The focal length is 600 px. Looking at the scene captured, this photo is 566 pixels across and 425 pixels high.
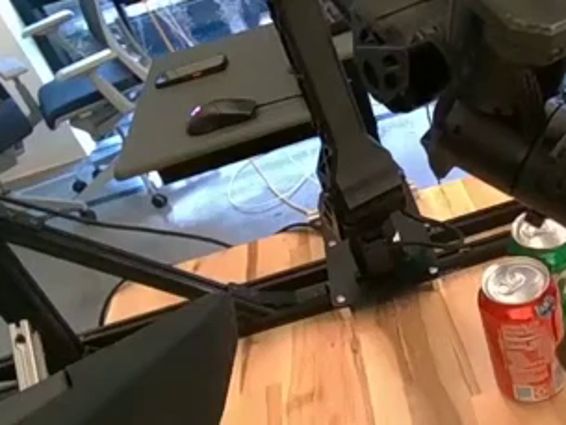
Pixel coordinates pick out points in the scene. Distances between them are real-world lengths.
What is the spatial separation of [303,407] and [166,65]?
101.8 cm

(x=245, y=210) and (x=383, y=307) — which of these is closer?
(x=383, y=307)

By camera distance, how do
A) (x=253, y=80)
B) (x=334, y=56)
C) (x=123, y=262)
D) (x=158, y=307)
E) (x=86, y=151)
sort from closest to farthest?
(x=334, y=56) → (x=123, y=262) → (x=158, y=307) → (x=253, y=80) → (x=86, y=151)

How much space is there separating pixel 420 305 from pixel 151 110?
0.77m

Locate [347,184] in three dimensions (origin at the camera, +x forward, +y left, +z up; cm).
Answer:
(59.4, -6.6, 2.7)

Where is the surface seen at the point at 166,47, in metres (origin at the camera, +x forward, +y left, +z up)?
(3.259, 0.570, 0.842)

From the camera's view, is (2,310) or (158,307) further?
(158,307)

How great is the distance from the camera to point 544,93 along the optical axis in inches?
10.35

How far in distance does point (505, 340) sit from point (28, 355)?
482mm

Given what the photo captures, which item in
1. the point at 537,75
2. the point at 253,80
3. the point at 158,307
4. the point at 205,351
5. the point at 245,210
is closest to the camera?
the point at 205,351

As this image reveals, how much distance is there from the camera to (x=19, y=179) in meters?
3.41

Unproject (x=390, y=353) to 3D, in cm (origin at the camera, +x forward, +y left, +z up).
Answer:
(60.1, -11.0, -14.3)

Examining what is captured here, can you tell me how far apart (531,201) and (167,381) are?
251mm

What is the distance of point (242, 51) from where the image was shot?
1.35 metres

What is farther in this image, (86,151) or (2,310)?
(86,151)

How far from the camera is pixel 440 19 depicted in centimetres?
32.5

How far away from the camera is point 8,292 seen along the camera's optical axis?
661 millimetres

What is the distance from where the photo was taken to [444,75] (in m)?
0.31

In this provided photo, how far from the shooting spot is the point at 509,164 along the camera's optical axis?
0.29 metres

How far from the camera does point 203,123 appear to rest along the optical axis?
41.68 inches

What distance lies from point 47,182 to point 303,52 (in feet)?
10.20

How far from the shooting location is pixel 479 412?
0.50 meters

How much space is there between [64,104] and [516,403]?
104.26 inches
